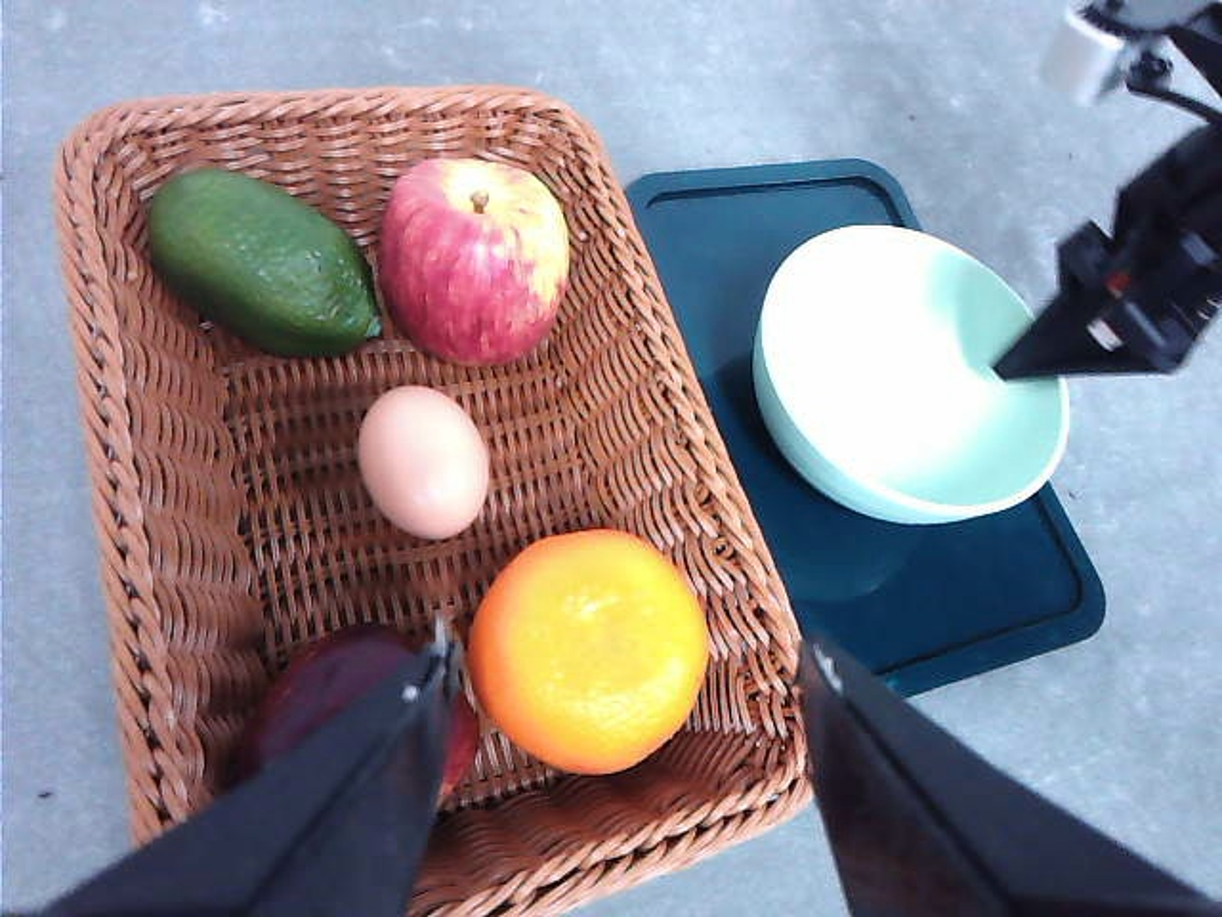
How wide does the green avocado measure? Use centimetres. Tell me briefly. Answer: Approximately 5.2 centimeters.
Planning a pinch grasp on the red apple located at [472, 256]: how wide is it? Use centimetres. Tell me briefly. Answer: Approximately 6.7 centimeters.
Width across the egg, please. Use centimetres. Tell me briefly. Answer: 4.4 centimeters, roughly.
